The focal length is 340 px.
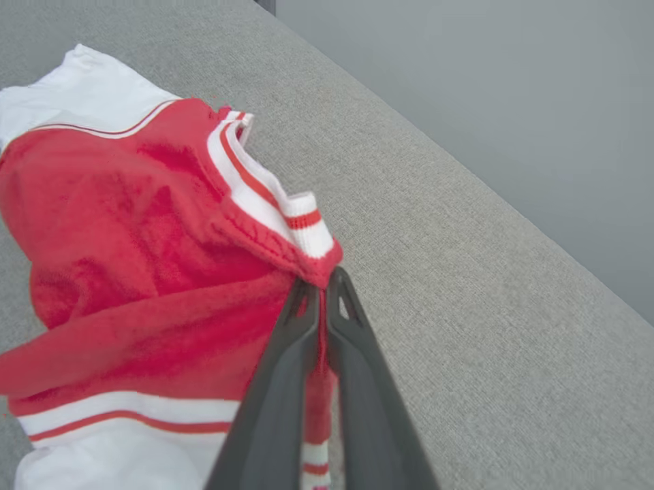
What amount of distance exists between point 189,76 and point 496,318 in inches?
12.52

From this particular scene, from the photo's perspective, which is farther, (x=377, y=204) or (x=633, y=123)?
(x=633, y=123)

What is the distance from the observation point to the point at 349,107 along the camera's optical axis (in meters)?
0.31

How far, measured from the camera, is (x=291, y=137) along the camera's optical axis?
0.28 m

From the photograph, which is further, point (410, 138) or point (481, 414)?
point (410, 138)

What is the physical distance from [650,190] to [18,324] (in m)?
0.56

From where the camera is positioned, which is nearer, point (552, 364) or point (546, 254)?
point (552, 364)

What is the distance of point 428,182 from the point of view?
0.29 m

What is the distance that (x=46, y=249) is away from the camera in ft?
0.47

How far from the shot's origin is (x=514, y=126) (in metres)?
0.43

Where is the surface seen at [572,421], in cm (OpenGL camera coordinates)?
(15.6, -11.2, -21.5)

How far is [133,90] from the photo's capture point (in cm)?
26.2

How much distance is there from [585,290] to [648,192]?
7.37 inches

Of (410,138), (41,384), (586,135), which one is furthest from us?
(586,135)

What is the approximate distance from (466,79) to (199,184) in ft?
1.41

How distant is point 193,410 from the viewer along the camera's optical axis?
5.47 inches

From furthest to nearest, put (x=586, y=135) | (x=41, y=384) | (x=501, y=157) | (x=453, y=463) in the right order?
(x=501, y=157) > (x=586, y=135) > (x=453, y=463) > (x=41, y=384)

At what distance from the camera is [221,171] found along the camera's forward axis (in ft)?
0.48

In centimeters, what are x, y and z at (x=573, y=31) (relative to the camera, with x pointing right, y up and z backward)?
(24.4, 21.2, -33.2)

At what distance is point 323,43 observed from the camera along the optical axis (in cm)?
62.2

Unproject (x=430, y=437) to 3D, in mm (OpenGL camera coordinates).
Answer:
(60, -111, -195)

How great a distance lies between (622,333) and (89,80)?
467 millimetres

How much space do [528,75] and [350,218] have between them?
30.8cm
